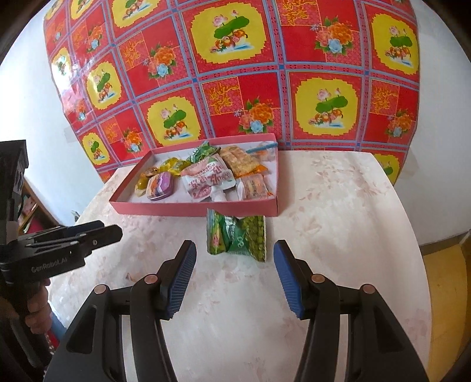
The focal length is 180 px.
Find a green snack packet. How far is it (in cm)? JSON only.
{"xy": [205, 149], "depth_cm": 31.4}
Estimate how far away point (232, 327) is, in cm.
13.4
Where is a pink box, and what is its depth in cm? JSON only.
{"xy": [175, 210], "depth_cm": 23.5}
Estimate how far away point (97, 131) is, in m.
0.352
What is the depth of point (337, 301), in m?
0.054
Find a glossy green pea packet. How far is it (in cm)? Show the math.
Position in the image: (229, 234)
Endpoints: (206, 231), (265, 239)
Size in pixels = √((265 − 206)² + (239 − 231)²) = 60 px
True size ≈ 6.2 cm
Depth = focal length × true size ÷ size in pixels = 180 × 6.2 ÷ 60 = 18.6 cm
